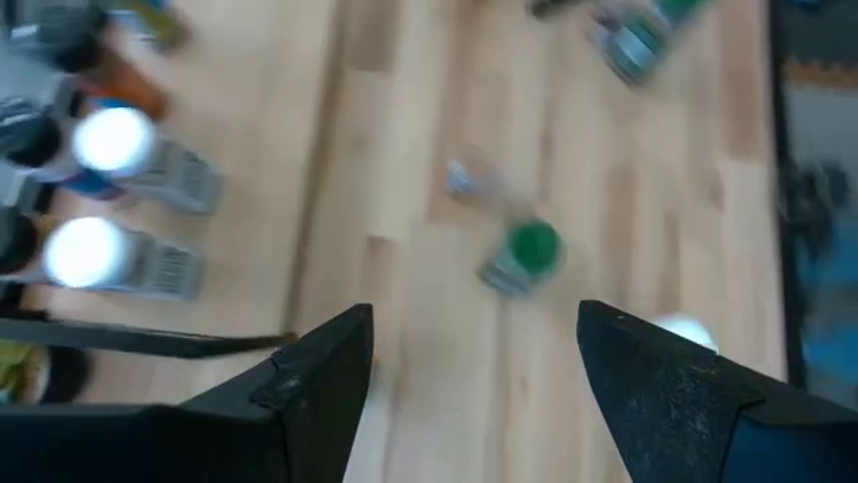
Prompt: Would the white-capped jar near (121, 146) be left of centre in a horizontally flipped copy of this image?
Response: no

Prompt: Nudging the white-capped jar sideways with fingers on its left side in the camera's view: away from the gripper or toward the gripper?
Response: toward the gripper

Prompt: If this photo were flipped left-to-right, on which side would the cap near (31, 134) appear, right or left?
Response: right

